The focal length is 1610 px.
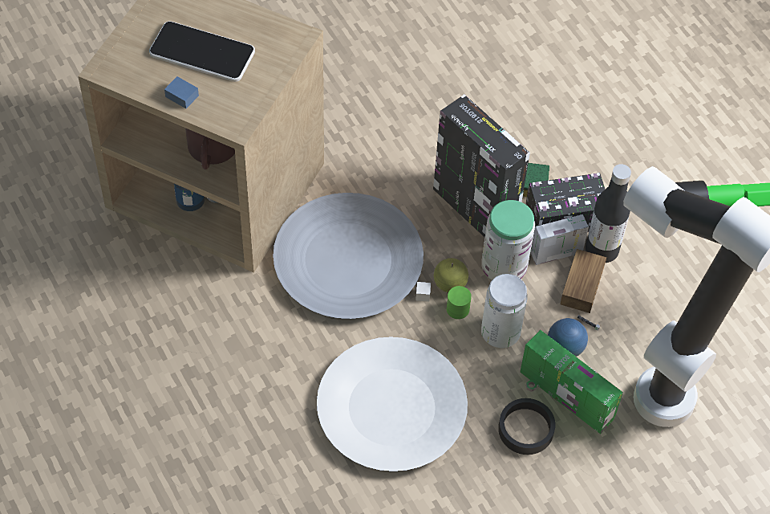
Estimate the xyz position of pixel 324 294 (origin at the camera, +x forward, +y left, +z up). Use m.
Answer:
(2.775, 0.104, -0.064)

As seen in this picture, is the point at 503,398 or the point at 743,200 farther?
the point at 503,398

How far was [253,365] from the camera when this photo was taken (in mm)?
2704

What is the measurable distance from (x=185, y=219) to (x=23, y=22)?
0.578 metres

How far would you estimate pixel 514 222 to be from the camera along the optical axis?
2.694 m

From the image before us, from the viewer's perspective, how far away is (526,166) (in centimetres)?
270.6

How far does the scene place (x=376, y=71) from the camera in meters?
3.057

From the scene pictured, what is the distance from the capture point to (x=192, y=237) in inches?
110.98

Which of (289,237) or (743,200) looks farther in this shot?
(289,237)

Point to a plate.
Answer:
(348, 255)

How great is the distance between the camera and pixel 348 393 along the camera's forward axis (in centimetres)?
267.3

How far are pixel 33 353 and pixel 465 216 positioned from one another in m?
0.786

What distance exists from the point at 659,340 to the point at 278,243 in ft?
2.277

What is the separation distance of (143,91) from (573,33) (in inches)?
37.52

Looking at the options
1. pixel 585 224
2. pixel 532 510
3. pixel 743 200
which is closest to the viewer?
pixel 743 200

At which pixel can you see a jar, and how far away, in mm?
[508,239], 2690 mm

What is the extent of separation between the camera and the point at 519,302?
2623mm

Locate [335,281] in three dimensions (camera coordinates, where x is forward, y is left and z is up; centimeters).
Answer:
(279.3, 8.5, -4.2)

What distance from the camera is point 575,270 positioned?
2784 millimetres
